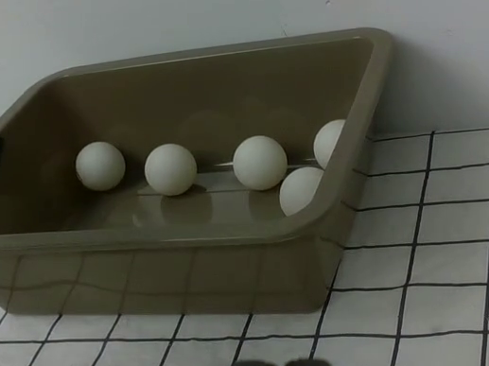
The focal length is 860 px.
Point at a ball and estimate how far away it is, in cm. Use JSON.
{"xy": [261, 162], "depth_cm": 61.2}
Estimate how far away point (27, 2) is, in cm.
68.2
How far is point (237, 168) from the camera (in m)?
0.623
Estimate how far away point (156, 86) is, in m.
0.660
